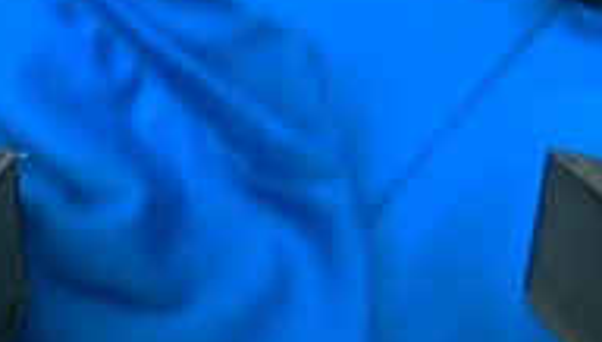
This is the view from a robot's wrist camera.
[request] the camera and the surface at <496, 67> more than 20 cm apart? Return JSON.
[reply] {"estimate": false}
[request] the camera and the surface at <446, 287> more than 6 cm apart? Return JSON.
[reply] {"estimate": true}
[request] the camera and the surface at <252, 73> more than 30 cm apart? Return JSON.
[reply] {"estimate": false}
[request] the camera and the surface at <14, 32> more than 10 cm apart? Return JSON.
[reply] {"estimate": true}
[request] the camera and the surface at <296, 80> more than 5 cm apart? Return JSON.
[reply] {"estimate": true}
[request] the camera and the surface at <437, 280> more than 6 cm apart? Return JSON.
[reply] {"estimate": true}
